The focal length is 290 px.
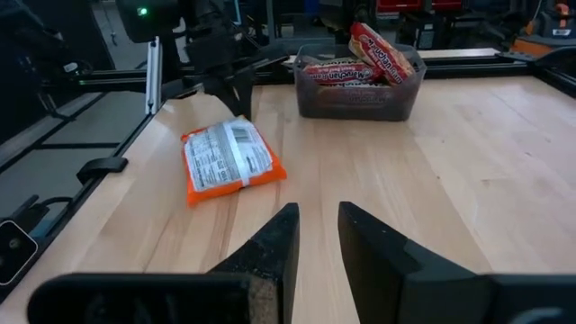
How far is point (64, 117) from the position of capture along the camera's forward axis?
256.9cm

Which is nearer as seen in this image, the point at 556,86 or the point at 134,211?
the point at 134,211

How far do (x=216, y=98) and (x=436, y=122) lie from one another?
0.38m

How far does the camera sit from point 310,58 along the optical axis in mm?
473

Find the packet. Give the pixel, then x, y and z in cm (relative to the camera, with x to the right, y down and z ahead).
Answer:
(227,160), at (-7.3, -0.3, 34.3)

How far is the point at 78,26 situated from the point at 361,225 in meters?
3.33

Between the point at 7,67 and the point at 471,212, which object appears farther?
the point at 7,67

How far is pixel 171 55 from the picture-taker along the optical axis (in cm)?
55.8

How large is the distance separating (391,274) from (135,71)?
0.70 meters

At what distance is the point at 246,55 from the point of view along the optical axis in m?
0.39

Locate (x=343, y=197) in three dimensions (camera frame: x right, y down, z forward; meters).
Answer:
(0.060, 0.038, 0.320)

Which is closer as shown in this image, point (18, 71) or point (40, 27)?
point (40, 27)

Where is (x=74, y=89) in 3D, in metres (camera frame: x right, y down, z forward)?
(-0.455, -0.156, 0.608)

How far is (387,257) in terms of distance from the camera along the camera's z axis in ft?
0.21

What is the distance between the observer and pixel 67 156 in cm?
200.3

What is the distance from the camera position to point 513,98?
0.49 m

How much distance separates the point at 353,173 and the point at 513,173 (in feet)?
0.62

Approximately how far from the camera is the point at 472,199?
1.014 feet
